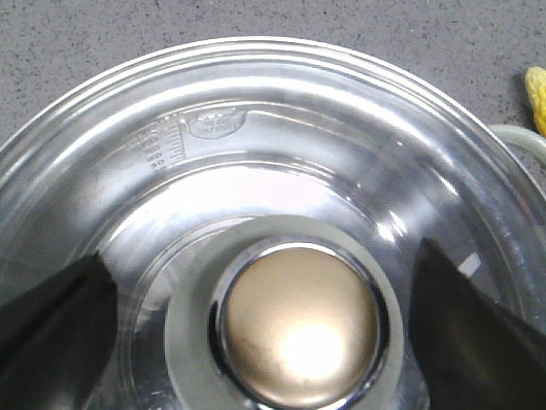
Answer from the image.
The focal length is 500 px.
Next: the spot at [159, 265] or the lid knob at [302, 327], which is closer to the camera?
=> The lid knob at [302, 327].
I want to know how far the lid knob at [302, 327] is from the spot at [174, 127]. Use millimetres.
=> 137 millimetres.
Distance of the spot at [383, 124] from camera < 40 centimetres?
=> Yes.
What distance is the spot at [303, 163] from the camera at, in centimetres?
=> 26.6 centimetres.
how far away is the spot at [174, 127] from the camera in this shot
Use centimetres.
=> 23.3 centimetres.
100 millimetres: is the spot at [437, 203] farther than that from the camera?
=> Yes.
